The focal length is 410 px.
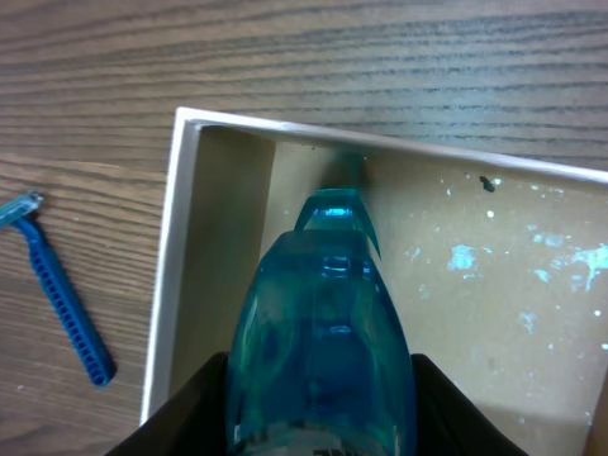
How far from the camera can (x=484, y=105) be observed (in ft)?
0.626

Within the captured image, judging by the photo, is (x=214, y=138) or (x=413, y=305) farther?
(x=413, y=305)

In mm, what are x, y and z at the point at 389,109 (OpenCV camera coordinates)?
(42, -58, 199)

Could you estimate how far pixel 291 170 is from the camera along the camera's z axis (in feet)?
0.686

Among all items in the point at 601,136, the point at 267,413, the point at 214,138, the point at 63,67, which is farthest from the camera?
the point at 63,67

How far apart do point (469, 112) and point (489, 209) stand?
48 millimetres

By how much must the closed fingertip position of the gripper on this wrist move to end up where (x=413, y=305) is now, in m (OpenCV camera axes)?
(0.053, 0.005, 0.112)

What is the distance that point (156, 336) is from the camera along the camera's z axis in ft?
0.392

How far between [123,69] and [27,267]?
12.9 cm

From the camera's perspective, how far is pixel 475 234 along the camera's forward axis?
19.7 centimetres

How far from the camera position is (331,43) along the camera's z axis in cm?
19.9

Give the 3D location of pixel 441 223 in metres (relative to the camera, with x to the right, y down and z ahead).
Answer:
(0.068, -0.002, 0.200)

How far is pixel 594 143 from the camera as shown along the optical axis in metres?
0.185

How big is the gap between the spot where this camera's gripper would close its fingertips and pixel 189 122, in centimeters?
7.3

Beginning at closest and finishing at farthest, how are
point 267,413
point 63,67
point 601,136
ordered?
point 267,413
point 601,136
point 63,67

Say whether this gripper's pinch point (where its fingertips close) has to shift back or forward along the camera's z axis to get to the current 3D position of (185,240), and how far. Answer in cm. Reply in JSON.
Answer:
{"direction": "forward", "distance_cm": 2.5}

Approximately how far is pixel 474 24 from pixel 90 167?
0.692 feet

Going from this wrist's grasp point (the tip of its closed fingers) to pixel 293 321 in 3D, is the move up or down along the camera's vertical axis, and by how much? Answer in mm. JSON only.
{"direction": "up", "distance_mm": 18}

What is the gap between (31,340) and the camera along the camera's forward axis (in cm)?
25.2

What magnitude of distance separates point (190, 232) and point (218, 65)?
0.122 meters

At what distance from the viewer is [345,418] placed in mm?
65

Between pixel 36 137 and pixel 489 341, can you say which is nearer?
pixel 489 341

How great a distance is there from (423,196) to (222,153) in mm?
108

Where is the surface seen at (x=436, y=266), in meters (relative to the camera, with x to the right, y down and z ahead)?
(0.066, 0.019, 0.203)

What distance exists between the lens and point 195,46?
0.211 m

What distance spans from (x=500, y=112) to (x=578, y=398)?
0.147 meters

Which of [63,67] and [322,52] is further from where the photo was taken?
[63,67]
